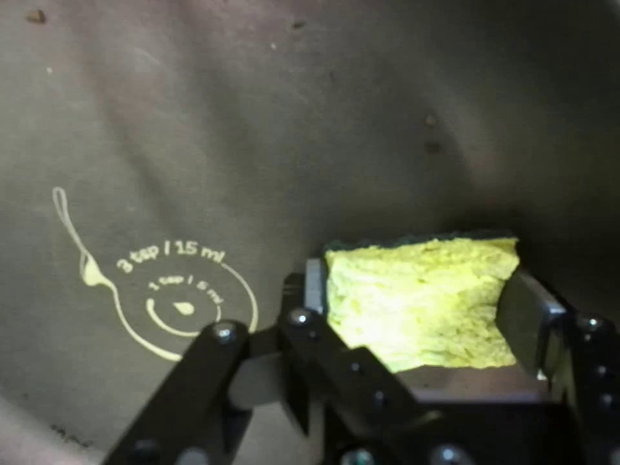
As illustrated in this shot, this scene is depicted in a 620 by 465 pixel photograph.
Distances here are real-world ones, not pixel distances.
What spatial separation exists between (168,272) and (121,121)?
5.8 centimetres

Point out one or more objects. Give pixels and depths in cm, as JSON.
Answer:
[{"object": "yellow sponge", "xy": [417, 277], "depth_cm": 15.3}]

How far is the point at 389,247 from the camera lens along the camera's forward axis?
0.518 ft

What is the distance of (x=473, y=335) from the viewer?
15.8 centimetres

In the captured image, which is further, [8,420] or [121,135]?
[8,420]

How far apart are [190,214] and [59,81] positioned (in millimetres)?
57

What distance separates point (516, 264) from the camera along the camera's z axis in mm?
152

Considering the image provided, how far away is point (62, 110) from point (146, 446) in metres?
0.115

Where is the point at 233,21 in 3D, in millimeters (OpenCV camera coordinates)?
(-22, -60, 134)

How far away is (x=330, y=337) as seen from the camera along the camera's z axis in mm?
115

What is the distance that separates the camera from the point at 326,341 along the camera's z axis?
0.112m

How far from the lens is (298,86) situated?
0.143 metres

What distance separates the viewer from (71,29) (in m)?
0.140

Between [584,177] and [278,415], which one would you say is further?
[278,415]

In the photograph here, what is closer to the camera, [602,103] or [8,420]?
[602,103]

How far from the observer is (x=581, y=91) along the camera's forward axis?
0.136 meters

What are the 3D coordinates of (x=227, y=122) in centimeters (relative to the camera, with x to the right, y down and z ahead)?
(-2.6, -3.5, 15.0)
